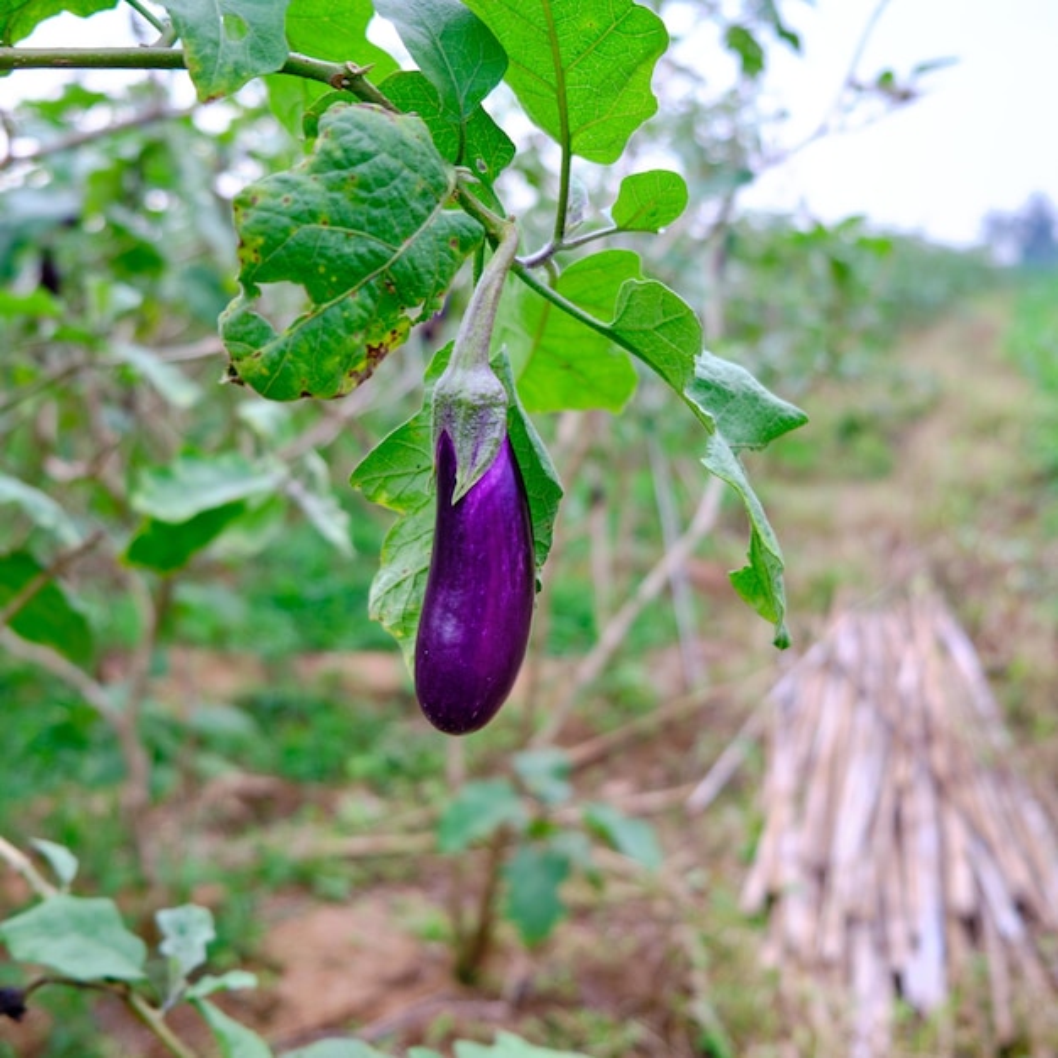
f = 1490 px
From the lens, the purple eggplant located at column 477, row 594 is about 55.5 cm away.
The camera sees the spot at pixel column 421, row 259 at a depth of 53.2 cm.
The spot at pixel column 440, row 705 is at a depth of 55.4 cm.
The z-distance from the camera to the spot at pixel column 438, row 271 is 53.3 cm.
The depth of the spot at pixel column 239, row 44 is 54.0 cm.
